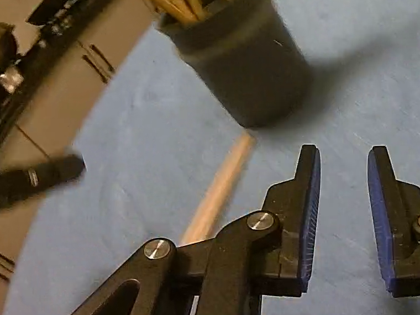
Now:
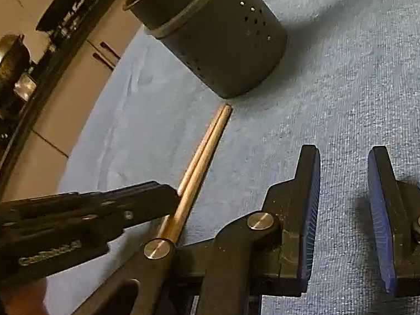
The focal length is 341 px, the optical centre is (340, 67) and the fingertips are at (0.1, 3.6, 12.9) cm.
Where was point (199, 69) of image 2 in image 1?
[225, 98]
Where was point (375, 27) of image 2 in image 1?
[399, 76]
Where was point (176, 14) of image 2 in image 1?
[211, 43]
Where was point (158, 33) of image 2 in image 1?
[191, 59]
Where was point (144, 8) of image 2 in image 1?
[181, 33]
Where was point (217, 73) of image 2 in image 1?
[244, 105]
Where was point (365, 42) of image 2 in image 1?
[389, 89]
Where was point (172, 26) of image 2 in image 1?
[205, 54]
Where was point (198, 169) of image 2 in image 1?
[219, 194]
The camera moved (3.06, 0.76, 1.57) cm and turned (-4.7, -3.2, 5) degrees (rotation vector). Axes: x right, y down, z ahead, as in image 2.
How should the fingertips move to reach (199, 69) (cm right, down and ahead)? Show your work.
In image 1: (225, 98)
Lens distortion: too large to triangulate
Estimated depth ~ 22.1 cm
Right of the camera ~ -9.8 cm
Down from the camera ~ 0.1 cm
Offset = (right, down, depth) - fingertips = (-9.8, 0.1, 22.1) - (0.1, 3.6, 12.9) = (-9.9, -3.5, 9.2) cm
Is that point where the fingertips would close? no
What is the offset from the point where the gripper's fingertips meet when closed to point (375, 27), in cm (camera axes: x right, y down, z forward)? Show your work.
In image 1: (399, 76)
Lens distortion: small
Corrected for the turn = (399, 76) rotated by (4.7, 3.2, -5) degrees = (418, 42)
Parallax in x = 418 - 375 = 43 px
Pixels from centre = 418 - 340 = 78 px
Depth = (focal length * move right - pixels from centre * move ahead) / parallax = (341 * 3.06 - 78 * 1.57) / 43 = (1043.46 - 122.46) / 43 = 921 / 43 = 21.4 cm
Right of the camera = (x - centre x) * depth / focal length = (375 - 340) * 21.4 / 341 = 2.2 cm
Down from the camera = (y - centre y) * depth / focal length = (27 - 67) * 21.4 / 341 = -2.5 cm
Offset = (right, down, depth) - fingertips = (2.2, -2.5, 21.4) - (0.1, 3.6, 12.9) = (2.1, -6.1, 8.5) cm
Is that point where the fingertips would close? no
